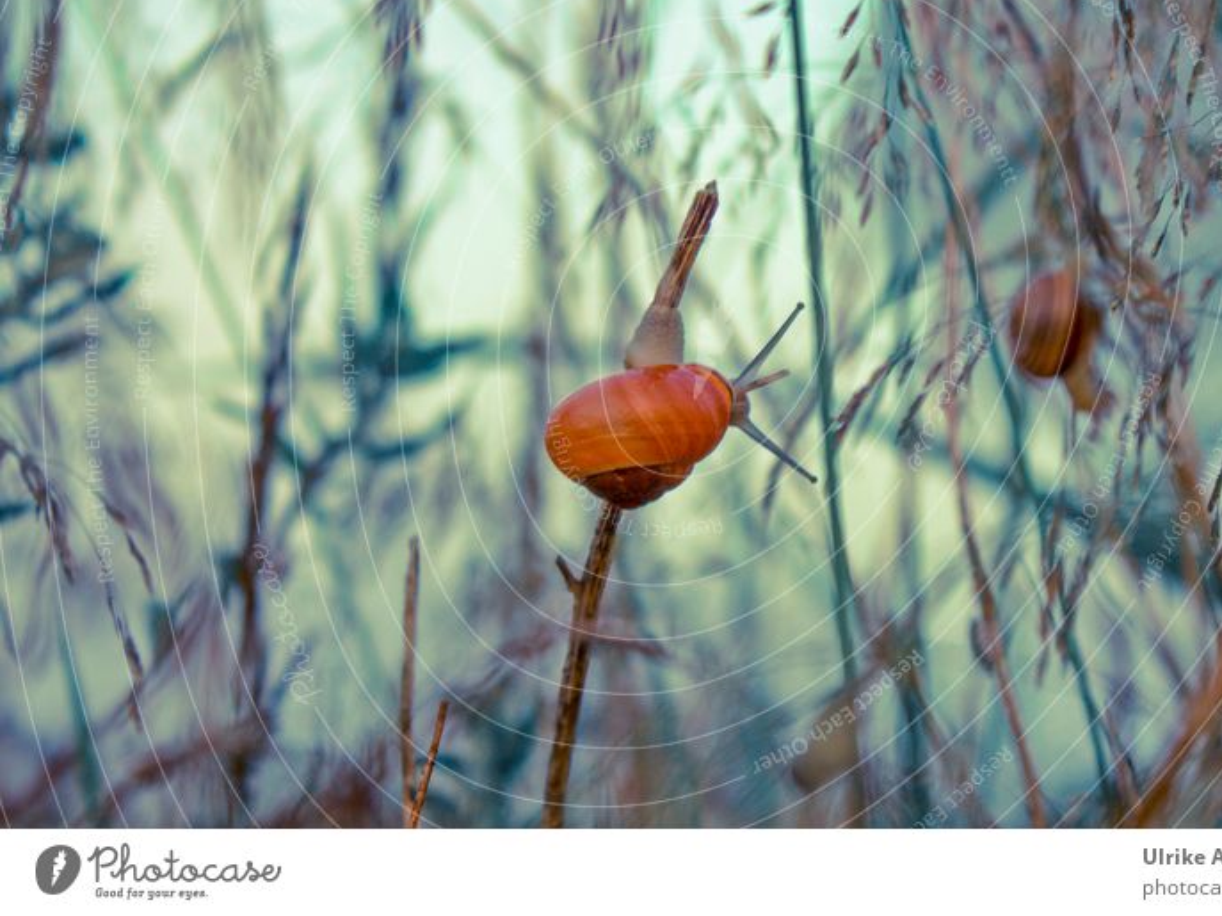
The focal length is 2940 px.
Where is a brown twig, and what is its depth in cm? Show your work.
Pixel: (607, 539)
Edge pixels: (543, 822), (703, 187)
Size in pixels = sqrt((703 - 543)^2 + (822 - 187)^2) = 655 px
Real size: about 7.2 cm
Depth = focal length * real size / size in pixels = 2940 * 7.2 / 655 = 32.3 cm
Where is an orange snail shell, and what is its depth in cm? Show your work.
Pixel: (639, 431)
Edge pixels: (554, 461), (731, 397)
Size in pixels = sqrt((731 - 554)^2 + (461 - 397)^2) = 188 px
Real size: about 2.0 cm
Depth = focal length * real size / size in pixels = 2940 * 2.0 / 188 = 31.3 cm
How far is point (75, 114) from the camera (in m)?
0.321
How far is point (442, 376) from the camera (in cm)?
32.3
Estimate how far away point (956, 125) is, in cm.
32.8
